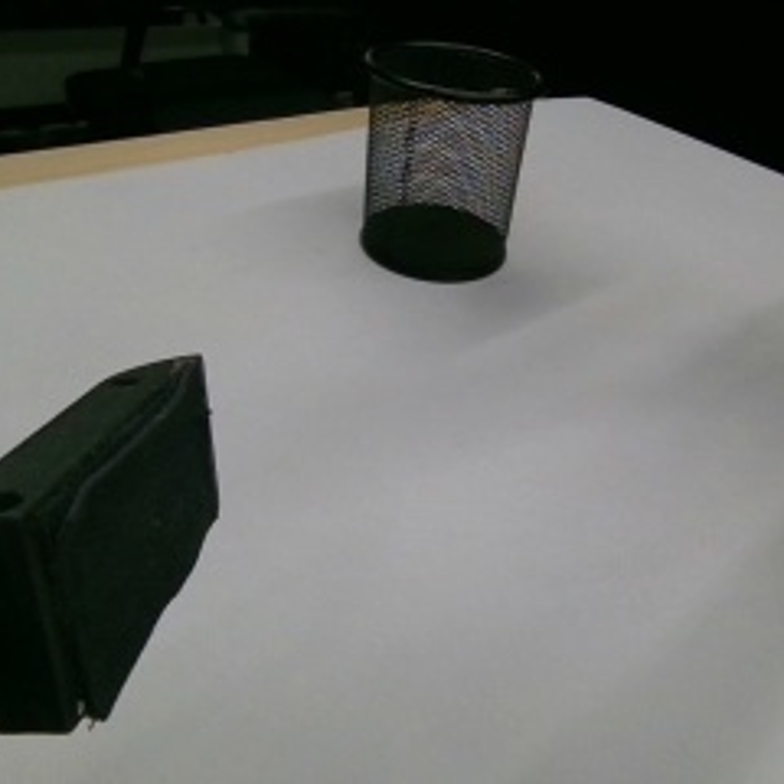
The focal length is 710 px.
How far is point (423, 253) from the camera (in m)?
0.368
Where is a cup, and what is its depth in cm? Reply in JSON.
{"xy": [458, 236], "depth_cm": 36.5}
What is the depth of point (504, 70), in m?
0.373
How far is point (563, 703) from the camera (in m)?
0.202
